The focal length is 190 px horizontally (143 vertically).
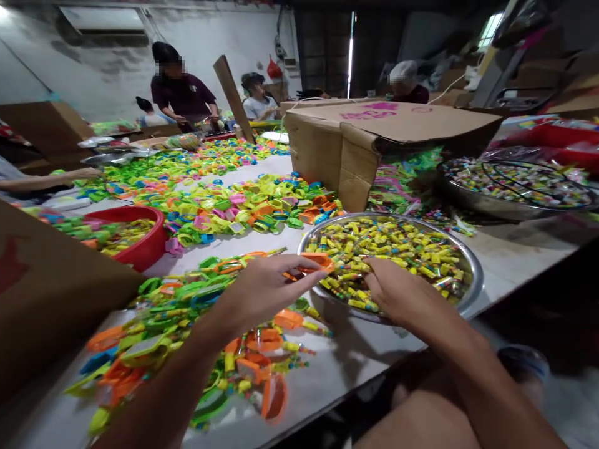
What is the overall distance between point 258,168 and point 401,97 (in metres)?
1.44

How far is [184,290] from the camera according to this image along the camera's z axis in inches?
14.56

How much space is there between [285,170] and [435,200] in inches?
30.61

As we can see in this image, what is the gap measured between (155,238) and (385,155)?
75.5 centimetres

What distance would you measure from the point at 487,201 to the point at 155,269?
92.0cm

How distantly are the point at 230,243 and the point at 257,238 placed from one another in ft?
0.27

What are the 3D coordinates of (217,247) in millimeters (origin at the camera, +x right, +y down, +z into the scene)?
(-244, 91, 596)

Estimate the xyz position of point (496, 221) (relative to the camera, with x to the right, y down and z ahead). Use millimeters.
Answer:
(578, -13, 542)

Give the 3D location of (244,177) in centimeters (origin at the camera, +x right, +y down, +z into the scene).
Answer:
(-29.3, -33.6, 106.0)

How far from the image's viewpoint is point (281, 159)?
1279 mm

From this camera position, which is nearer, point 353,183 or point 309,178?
point 353,183

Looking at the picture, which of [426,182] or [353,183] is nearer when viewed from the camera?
[353,183]

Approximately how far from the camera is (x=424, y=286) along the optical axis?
0.23 m

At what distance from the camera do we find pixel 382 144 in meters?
0.61

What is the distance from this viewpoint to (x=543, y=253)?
44.0cm

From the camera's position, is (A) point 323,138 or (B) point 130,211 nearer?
(A) point 323,138

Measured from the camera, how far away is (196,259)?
1.850 ft

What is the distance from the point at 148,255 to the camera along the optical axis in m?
0.56

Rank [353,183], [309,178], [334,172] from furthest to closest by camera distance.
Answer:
[309,178] > [334,172] > [353,183]

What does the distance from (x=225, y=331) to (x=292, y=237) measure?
413 millimetres

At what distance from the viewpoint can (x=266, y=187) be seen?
2.307 ft

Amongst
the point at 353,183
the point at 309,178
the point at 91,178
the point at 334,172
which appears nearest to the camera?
the point at 353,183

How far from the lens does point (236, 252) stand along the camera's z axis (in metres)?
0.56
